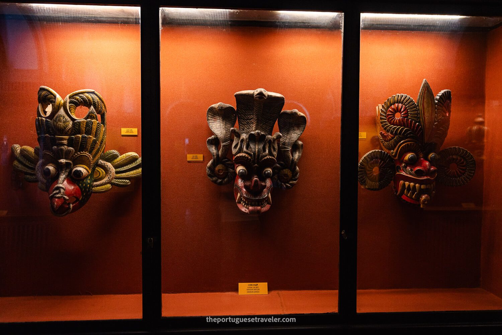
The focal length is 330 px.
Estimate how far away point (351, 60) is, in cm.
108.3
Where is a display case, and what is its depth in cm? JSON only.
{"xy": [208, 206], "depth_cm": 126.7}
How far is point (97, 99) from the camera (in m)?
1.152
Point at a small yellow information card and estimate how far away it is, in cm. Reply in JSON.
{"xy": [253, 288], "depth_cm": 127.2}
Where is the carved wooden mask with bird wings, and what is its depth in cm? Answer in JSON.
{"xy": [73, 152], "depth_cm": 109.7}
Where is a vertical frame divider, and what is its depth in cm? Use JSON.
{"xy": [348, 164], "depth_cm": 109.6}
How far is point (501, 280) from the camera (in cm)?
125.4
